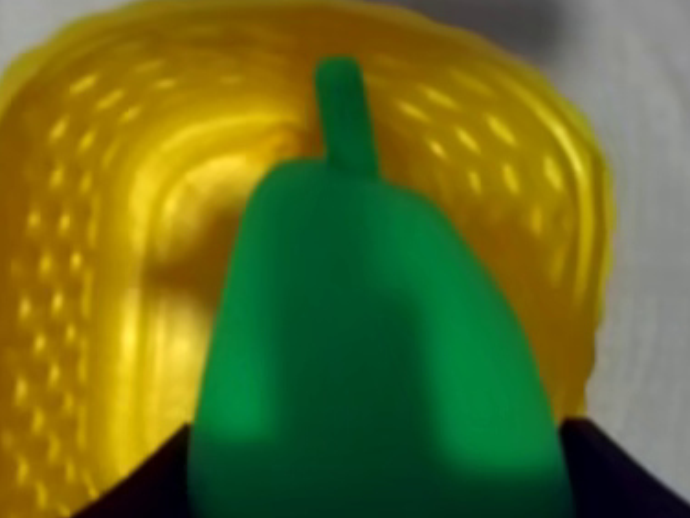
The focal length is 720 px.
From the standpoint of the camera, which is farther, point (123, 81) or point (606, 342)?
point (606, 342)

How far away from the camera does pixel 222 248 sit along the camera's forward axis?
0.270 meters

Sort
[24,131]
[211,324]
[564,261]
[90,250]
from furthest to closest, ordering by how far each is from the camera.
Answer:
[211,324], [90,250], [564,261], [24,131]

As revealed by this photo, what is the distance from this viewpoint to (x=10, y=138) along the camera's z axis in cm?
17.0

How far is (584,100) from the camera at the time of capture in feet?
0.928

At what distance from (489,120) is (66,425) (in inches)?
7.16

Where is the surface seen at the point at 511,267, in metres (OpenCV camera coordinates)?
(0.053, 0.003, 0.224)

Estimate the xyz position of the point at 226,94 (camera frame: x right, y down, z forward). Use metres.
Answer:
(-0.043, -0.059, 0.249)

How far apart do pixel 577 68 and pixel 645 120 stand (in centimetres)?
3.8

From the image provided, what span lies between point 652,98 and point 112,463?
27.5 centimetres

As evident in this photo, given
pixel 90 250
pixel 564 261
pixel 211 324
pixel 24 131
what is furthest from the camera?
pixel 211 324

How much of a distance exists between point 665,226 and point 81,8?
10.38 inches

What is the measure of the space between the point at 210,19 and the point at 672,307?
233 mm

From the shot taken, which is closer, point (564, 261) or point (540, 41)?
point (564, 261)

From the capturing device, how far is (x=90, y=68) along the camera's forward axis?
0.182 m

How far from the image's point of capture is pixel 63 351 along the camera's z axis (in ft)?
0.777

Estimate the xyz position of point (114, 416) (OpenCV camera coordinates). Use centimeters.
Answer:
(-9.4, 6.2, 27.3)

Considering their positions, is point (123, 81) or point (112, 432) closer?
point (123, 81)

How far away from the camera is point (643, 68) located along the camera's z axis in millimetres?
284

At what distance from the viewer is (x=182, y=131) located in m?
0.260

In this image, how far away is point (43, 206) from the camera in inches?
8.03

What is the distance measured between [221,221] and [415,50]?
0.365 ft

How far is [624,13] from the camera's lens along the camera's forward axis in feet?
0.924
